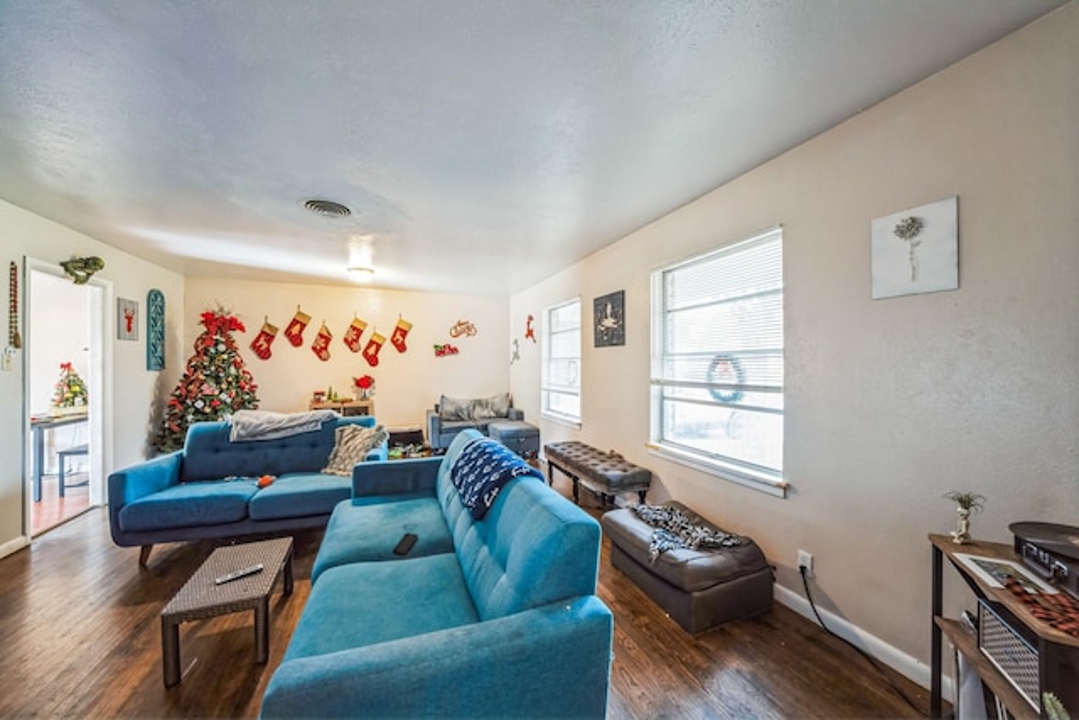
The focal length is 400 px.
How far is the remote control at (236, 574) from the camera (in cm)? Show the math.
Edges: (214, 583), (264, 566)
True span across the line of sight: about 24.4 cm
Span in the image = sqrt((264 - 214)^2 + (583 - 566)^2) = 53 px
Depth = focal length * true span / span in the image = 400 * 24.4 / 53 = 184.2 cm
